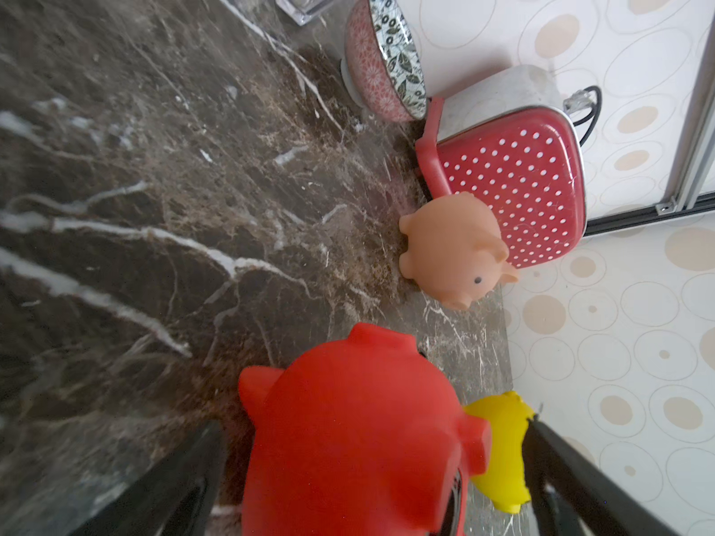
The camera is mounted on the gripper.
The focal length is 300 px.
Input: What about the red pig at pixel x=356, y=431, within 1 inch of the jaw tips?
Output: yes
